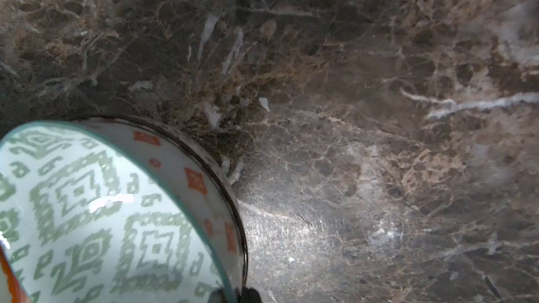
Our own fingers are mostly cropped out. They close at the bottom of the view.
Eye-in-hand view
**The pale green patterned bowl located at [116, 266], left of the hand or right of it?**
left

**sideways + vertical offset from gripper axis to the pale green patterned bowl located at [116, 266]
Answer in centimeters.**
left by 5.9 cm / down by 2.4 cm

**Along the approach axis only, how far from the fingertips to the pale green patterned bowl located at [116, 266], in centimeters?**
3.3 cm

